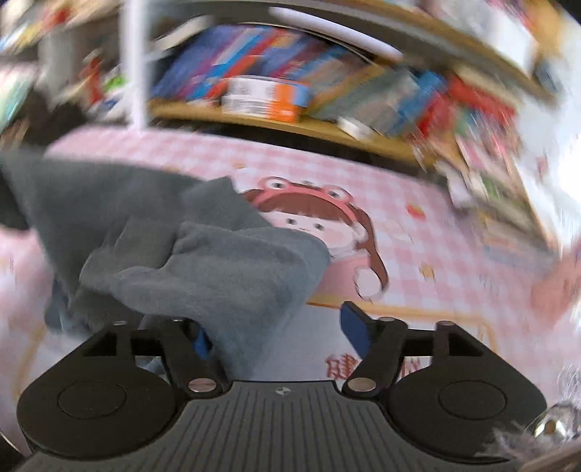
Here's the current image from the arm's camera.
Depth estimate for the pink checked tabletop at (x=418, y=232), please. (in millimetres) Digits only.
372
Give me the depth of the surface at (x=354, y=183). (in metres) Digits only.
0.440
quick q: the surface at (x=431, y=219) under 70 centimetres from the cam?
yes
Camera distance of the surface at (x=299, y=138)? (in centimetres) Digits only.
53.6
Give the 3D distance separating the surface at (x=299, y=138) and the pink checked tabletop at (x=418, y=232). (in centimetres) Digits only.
30.9
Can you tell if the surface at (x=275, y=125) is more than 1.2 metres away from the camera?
no
